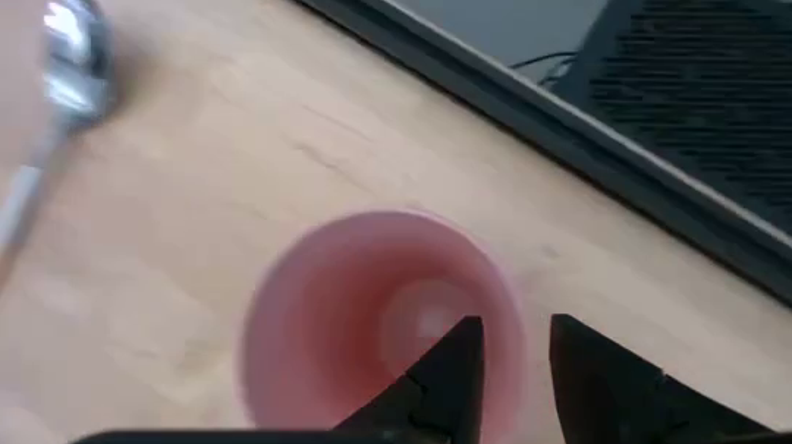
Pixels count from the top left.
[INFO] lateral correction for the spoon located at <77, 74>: left
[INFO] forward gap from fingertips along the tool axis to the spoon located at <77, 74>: 15.8 centimetres
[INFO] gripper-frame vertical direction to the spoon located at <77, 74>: up
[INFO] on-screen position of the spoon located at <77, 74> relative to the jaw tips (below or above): above
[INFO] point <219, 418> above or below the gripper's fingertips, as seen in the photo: below
